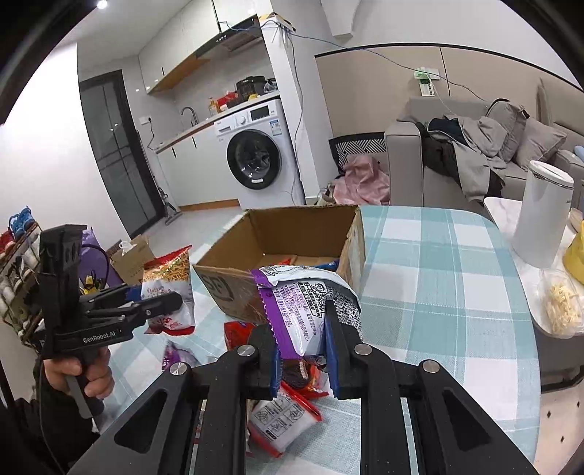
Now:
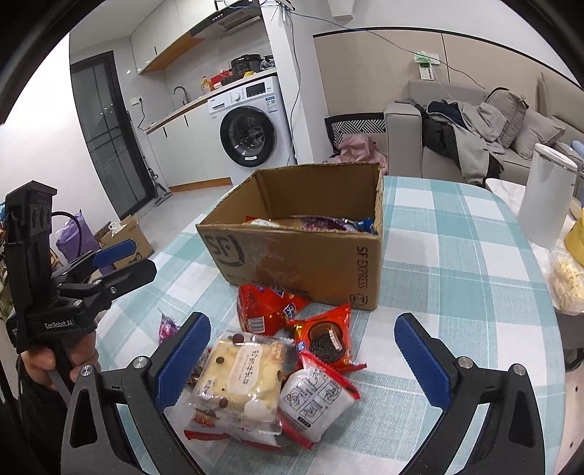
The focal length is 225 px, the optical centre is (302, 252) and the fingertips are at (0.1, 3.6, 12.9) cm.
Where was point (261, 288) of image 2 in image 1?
[244, 324]
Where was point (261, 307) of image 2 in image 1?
[242, 339]
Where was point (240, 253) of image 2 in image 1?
[229, 291]
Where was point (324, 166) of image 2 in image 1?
[308, 208]
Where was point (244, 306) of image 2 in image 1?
[228, 338]
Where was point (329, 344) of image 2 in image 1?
[298, 373]
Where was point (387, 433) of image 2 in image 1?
[344, 451]
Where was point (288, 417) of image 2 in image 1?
[258, 430]
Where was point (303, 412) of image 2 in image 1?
[270, 427]
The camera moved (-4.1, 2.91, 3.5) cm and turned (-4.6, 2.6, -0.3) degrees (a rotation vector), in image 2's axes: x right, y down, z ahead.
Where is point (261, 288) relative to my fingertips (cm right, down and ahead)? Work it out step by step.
Same point in image 1: (244, 324)
Lens distortion: too large to triangulate
Estimated depth: about 21.9 cm
Right of the camera = (x - centre x) * depth / focal length = (261 - 302) * 21.9 / 225 = -4.0 cm
Down from the camera = (y - centre y) * depth / focal length = (288 - 252) * 21.9 / 225 = 3.5 cm
Offset = (right, down, depth) - fingertips = (-4.0, 3.5, 21.9) - (0.1, 3.6, 12.9) = (-4.1, -0.1, 9.0) cm
Between the fingers? no
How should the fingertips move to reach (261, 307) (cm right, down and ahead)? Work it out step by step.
Same point in image 1: (242, 339)
Lens distortion: too large to triangulate
Estimated depth: about 21.0 cm
Right of the camera: about -4.0 cm
Down from the camera: about 5.2 cm
Offset = (right, down, depth) - fingertips = (-4.0, 5.2, 21.0) - (0.1, 3.6, 12.9) = (-4.1, 1.6, 8.1) cm
Between the fingers? no
